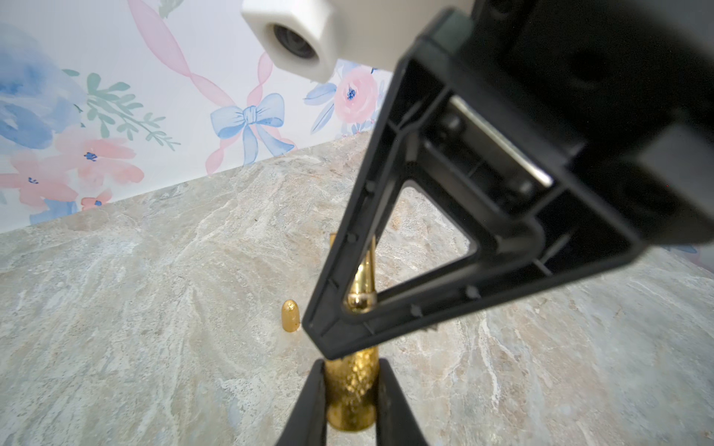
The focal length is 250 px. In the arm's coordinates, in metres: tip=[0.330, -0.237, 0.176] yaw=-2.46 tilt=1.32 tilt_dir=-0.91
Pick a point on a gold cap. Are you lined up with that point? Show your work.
Gold cap: at (291, 312)
Where the gripper would land if lowered straight down: (352, 367)
Offset right in the image ≈ -0.050 m
Offset up in the image ≈ 0.100 m
Image right, in the arm's axes = (cos(yaw), sin(yaw)) = (cos(-2.46), sin(-2.46)) = (-0.777, -0.630)
Image up, in the arm's axes = (-sin(yaw), cos(yaw)) = (0.630, -0.777)
Move = offset right × image right + offset up × image up = -0.050 × (-0.777, -0.630) + 0.100 × (0.630, -0.777) = (0.102, -0.046) m
Target = tip + move = (0.330, -0.237) + (0.102, -0.046) = (0.432, -0.283) m
Distance to move = √(0.102² + (-0.046)²) = 0.112 m
Lined up (within 0.02 m)? 0.112 ≥ 0.02, so no
